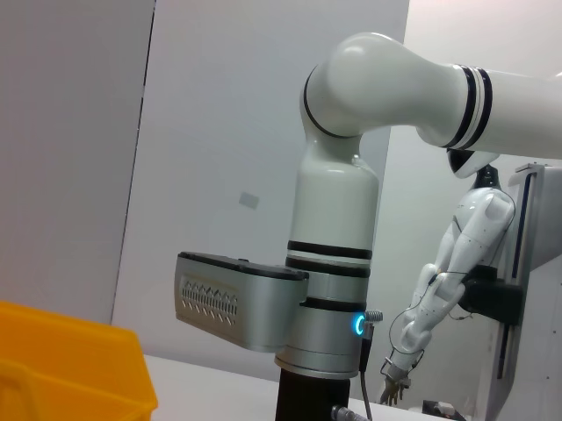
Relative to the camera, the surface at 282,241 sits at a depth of 0.8 meters.
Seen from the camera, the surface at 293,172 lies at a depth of 0.8 meters.
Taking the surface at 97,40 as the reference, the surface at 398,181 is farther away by 1.9 meters.
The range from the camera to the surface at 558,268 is 1.8 meters.
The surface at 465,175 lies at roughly 2.0 meters from the camera.
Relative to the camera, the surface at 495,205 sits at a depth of 1.8 meters.
